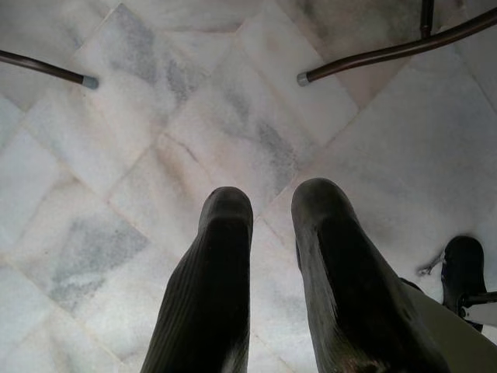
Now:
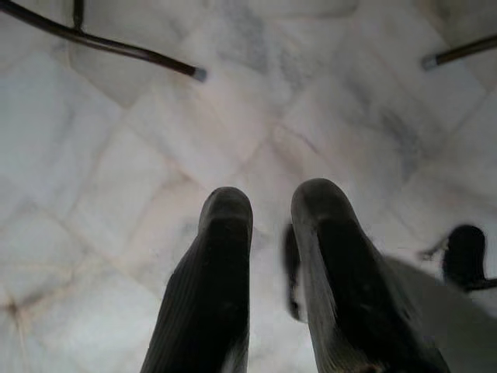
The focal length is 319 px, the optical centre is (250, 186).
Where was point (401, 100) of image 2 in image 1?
[278, 114]
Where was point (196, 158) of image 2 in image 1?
[86, 161]
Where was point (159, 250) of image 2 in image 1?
[48, 247]
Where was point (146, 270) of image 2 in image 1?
[35, 266]
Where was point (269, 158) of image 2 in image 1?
[153, 164]
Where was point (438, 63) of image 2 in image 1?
[310, 79]
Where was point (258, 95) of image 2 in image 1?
[145, 104]
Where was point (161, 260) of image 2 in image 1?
[50, 257]
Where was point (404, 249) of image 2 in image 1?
[274, 256]
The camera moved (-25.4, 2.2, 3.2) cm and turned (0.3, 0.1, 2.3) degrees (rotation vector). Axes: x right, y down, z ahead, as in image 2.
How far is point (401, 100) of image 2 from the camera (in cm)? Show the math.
In image 1: (278, 114)
Lens distortion: small
With the camera's turn undone = (278, 114) rotated by (-0.3, -0.1, -2.3) degrees = (275, 115)
Disparity in x = 275 - 401 = -126 px
Pixels from centre = 275 - 250 = 25 px
Depth = (focal length * move right - pixels from centre * move ahead) / disparity = (319 * (-25.4) - 25 * 3.2) / (-126) = (-8102.6 - 80) / (-126) = -8182.6 / (-126) = 64.9 cm
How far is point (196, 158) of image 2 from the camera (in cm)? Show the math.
In image 1: (86, 161)
Lens distortion: small
With the camera's turn undone = (86, 161) rotated by (-0.3, -0.1, -2.3) degrees = (85, 169)
Disparity in x = 85 - 196 = -111 px
Pixels from centre = 85 - 250 = -165 px
Depth = (focal length * move right - pixels from centre * move ahead) / disparity = (319 * (-25.4) - (-165) * 3.2) / (-111) = (-8102.6 - (-528)) / (-111) = -7574.6 / (-111) = 68.2 cm
